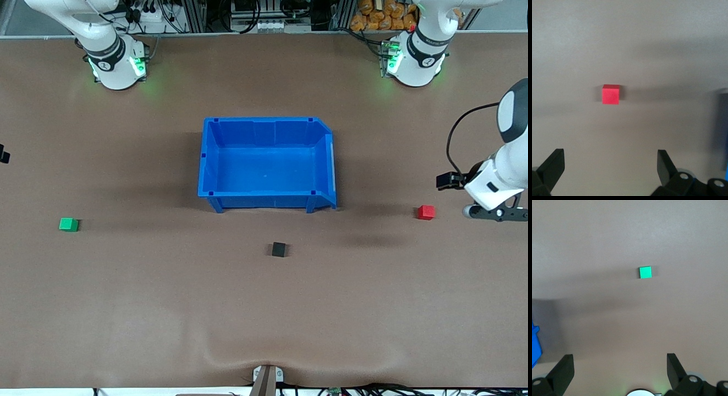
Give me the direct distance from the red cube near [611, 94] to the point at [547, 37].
168 mm
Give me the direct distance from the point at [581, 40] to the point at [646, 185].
402 mm
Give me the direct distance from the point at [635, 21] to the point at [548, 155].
378 mm
